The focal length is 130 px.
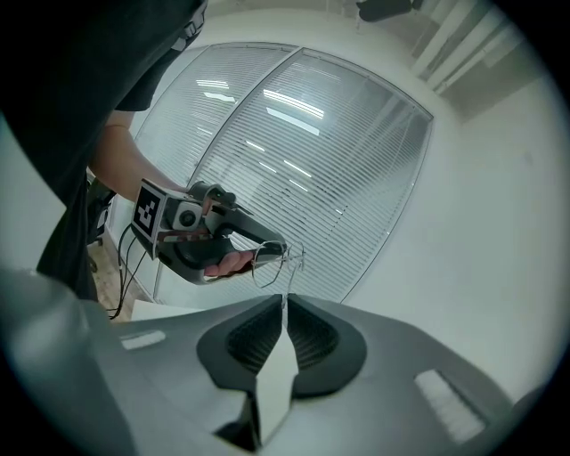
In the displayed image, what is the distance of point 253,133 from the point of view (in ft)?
2.101

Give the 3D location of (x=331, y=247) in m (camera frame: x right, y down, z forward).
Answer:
(0.219, 0.092, 0.620)

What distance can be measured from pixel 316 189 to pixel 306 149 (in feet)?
0.696

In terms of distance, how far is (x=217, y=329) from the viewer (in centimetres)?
5.1

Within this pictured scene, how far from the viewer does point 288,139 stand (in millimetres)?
619

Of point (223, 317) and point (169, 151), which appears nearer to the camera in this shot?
point (223, 317)

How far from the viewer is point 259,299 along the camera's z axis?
9.2 centimetres

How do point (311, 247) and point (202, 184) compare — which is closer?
point (202, 184)

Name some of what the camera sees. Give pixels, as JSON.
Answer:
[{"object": "glasses", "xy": [271, 264]}]

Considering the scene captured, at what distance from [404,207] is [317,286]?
22.99 inches

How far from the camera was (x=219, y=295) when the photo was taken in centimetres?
67.6

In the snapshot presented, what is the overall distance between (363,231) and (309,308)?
0.635 meters

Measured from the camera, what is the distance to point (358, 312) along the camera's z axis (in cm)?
6.8

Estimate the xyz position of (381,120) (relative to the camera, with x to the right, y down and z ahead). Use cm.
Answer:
(54.2, -60.7, 54.6)

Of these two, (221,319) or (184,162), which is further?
(184,162)

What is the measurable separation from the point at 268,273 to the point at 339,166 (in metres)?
0.631

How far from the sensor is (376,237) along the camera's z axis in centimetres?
58.9

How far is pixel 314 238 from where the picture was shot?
630 millimetres
